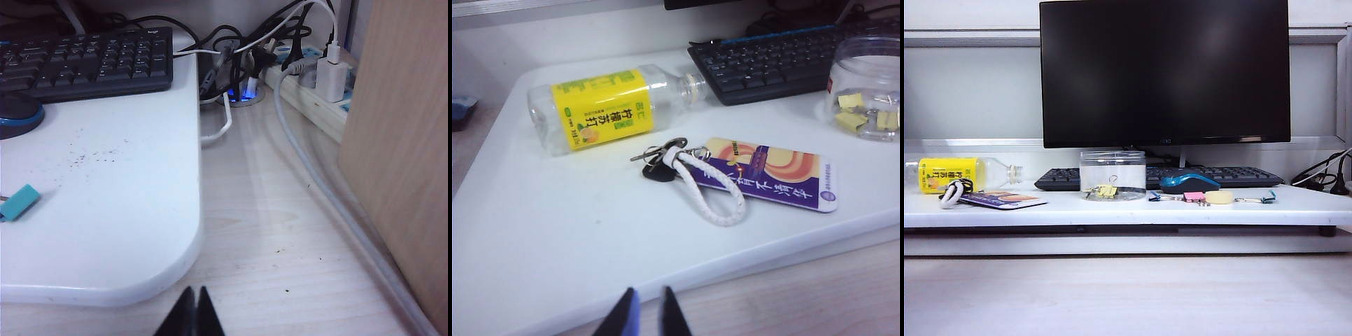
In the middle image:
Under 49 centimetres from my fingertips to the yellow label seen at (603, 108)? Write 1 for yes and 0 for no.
1
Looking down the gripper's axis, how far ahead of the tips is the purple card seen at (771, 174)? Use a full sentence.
The remaining forward travel before the fingers are even with the purple card seen at (771, 174) is 0.156 metres.
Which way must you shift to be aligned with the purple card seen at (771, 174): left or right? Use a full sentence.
With the gripper as reference, the purple card seen at (771, 174) sits to the right.
